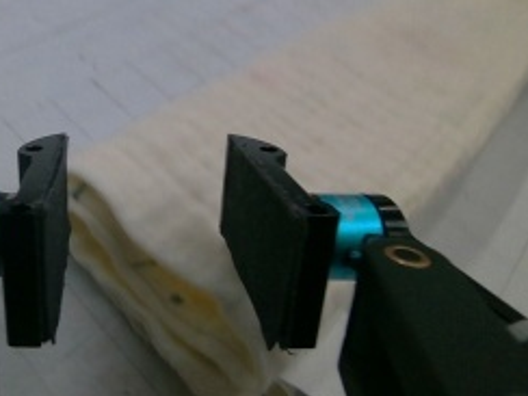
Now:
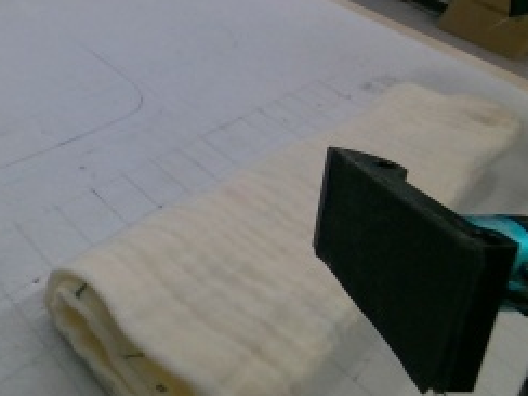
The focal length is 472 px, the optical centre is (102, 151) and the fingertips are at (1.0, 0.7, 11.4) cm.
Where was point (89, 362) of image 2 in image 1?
[92, 271]
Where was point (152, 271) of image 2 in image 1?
[165, 167]
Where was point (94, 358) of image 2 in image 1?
[96, 266]
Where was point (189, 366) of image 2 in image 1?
[213, 274]
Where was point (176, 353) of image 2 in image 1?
[196, 260]
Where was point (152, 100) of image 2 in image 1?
out of view
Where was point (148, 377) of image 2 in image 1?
[161, 288]
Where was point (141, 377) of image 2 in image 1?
[153, 288]
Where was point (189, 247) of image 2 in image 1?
[208, 139]
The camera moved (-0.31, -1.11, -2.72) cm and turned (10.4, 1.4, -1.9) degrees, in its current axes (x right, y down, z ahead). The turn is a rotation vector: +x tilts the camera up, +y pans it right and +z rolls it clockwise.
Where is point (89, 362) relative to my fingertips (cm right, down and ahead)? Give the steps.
Match in image 1: (92, 271)
Lens distortion: small
Corrected for the turn = (92, 271) rotated by (-10.4, -1.4, 1.9) degrees = (74, 367)
Parallax in x = 74 - 89 = -15 px
Pixels from centre = 74 - 102 = -28 px
Depth = (focal length * move right - pixels from centre * move ahead) / parallax = (472 * (-0.31) - (-28) * (-2.72)) / (-15) = (-146.32 - 76.16) / (-15) = -222.48 / (-15) = 14.8 cm
Right of the camera = (x - centre x) * depth / focal length = (89 - 102) * 14.8 / 472 = -0.4 cm
Down from the camera = (y - centre y) * depth / focal length = (362 - 151) * 14.8 / 472 = 6.6 cm
From the fingertips = (right, down, depth) - fingertips = (-0.4, 6.6, 14.8) - (1.0, 0.7, 11.4) = (-1.4, 5.9, 3.4) cm
Is that point where the fingertips would close? no
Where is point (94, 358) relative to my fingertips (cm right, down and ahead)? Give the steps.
Match in image 1: (96, 266)
Lens distortion: small
Corrected for the turn = (96, 266) rotated by (-10.4, -1.4, 1.9) degrees = (78, 362)
Parallax in x = 78 - 94 = -16 px
Pixels from centre = 78 - 102 = -24 px
Depth = (focal length * move right - pixels from centre * move ahead) / parallax = (472 * (-0.31) - (-24) * (-2.72)) / (-16) = (-146.32 - 65.28) / (-16) = -211.6 / (-16) = 13.2 cm
Right of the camera = (x - centre x) * depth / focal length = (94 - 102) * 13.2 / 472 = -0.2 cm
Down from the camera = (y - centre y) * depth / focal length = (358 - 151) * 13.2 / 472 = 5.8 cm
From the fingertips = (right, down, depth) - fingertips = (-0.2, 5.8, 13.2) - (1.0, 0.7, 11.4) = (-1.2, 5.1, 1.8) cm
Is that point where the fingertips would close? no
